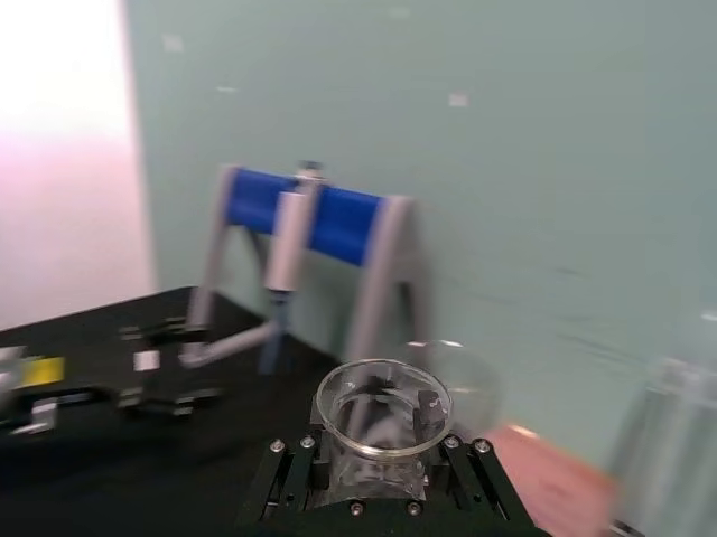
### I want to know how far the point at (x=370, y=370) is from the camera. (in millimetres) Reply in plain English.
Seen from the camera, the point at (x=370, y=370) lies at a depth of 164 mm.

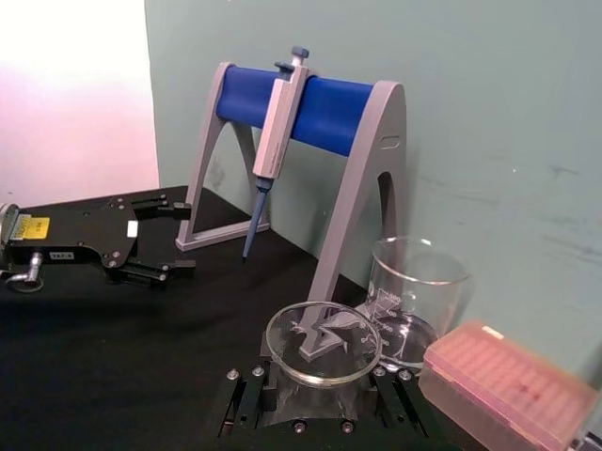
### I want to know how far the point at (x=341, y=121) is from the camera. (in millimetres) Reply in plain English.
Seen from the camera, the point at (x=341, y=121) lies at a depth of 357 mm.

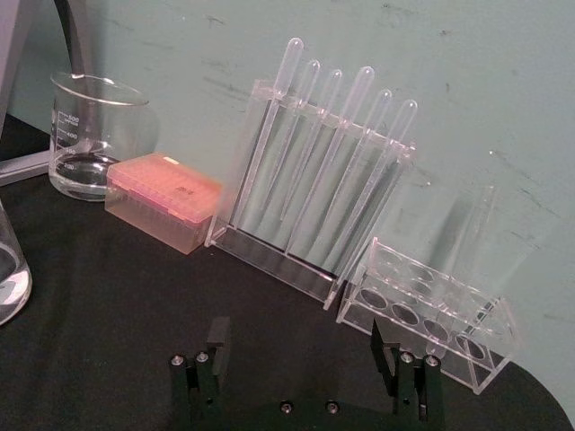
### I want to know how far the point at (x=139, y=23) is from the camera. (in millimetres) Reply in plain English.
Seen from the camera, the point at (x=139, y=23) lies at a depth of 404 mm.

